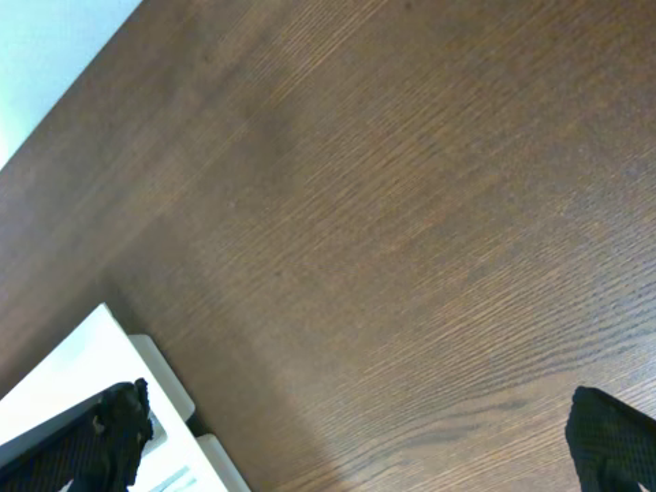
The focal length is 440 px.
Q: Which is at a greater distance from the camera, the surface at (381, 401) or the surface at (536, 336)?
A: The surface at (381, 401), by depth.
Q: The surface at (168, 394) closer than 22cm to the lens? Write 1 for yes and 0 for no.
A: 0
Q: I want the one farther from the camera, the surface at (228, 309) or the surface at (621, 272).
A: It's the surface at (228, 309).
